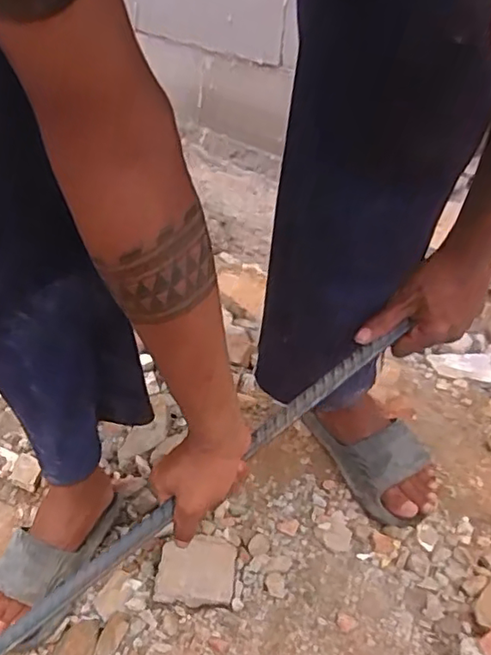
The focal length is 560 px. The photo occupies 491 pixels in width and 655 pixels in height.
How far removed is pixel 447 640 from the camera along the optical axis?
0.61 m

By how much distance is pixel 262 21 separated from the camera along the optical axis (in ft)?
5.22

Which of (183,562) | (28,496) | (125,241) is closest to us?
(125,241)

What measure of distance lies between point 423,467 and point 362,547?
0.462 feet

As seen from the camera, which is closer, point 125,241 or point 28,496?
point 125,241

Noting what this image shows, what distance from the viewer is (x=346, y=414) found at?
79.7cm

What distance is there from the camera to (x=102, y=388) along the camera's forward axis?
59.0 cm

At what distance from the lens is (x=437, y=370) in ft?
3.28

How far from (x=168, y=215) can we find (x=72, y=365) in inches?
8.99

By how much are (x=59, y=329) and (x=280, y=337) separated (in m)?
0.27

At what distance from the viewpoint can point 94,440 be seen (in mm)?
605

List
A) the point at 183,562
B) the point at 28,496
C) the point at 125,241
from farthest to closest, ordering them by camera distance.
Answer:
1. the point at 28,496
2. the point at 183,562
3. the point at 125,241

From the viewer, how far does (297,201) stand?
601 mm

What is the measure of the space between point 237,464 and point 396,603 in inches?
12.04

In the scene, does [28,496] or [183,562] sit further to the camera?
[28,496]

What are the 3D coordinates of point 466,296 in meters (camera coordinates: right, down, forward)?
(0.213, -0.020, 0.622)

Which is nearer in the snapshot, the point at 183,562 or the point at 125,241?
the point at 125,241

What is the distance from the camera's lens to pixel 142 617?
1.872 feet

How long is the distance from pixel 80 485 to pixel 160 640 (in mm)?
201

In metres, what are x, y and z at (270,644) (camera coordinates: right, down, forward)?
(0.029, 0.343, 0.563)

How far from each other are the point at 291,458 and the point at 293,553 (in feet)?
0.55

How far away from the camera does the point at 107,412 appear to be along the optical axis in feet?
2.02

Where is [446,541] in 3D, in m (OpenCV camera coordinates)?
(0.255, 0.281, 0.732)
